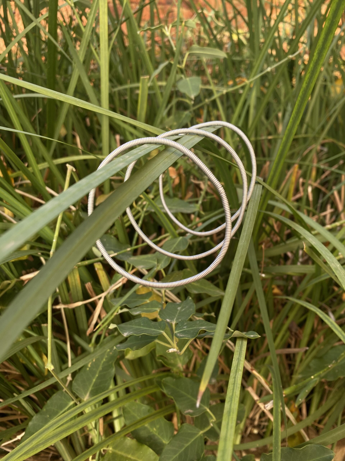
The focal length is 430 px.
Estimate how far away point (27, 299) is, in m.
0.219
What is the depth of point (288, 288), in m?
0.531
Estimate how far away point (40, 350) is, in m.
0.437
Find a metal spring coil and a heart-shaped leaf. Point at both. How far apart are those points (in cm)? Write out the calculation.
Metal spring coil: at (213, 180), depth ≈ 33.0 cm
Heart-shaped leaf: at (194, 285), depth ≈ 40.8 cm
Difference in the image plane ≈ 9.0 cm
Depth difference = 40.8 − 33.0 = 7.8 cm
Straight-line distance = √(difference in the image plane² + depth difference²) = √(9.0² + 7.8²) = 11.9 cm
